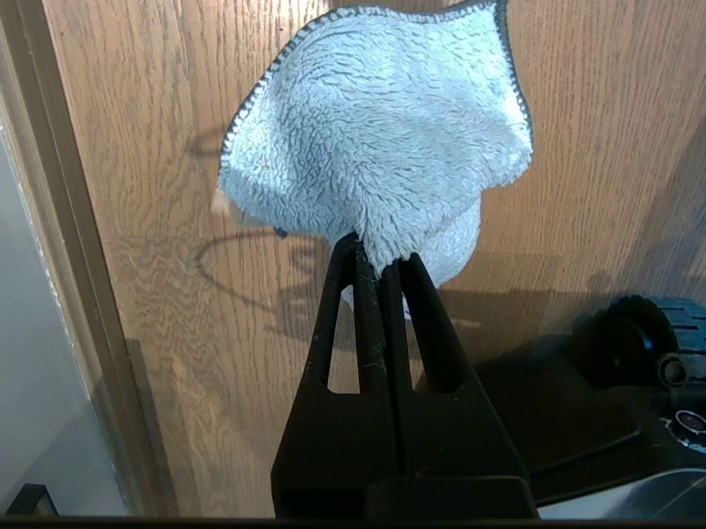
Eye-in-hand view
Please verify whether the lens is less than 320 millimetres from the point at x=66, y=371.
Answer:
No.
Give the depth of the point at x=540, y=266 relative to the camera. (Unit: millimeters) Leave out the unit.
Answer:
534
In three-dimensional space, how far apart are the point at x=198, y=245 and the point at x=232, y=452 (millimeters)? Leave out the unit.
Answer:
347
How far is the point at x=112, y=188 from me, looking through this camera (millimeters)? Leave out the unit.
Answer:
475
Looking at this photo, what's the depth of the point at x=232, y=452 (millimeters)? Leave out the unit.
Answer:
689
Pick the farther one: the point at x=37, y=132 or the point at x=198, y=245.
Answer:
point at x=198, y=245
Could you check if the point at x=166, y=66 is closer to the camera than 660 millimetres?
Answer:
Yes.
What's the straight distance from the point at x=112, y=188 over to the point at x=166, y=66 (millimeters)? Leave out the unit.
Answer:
139
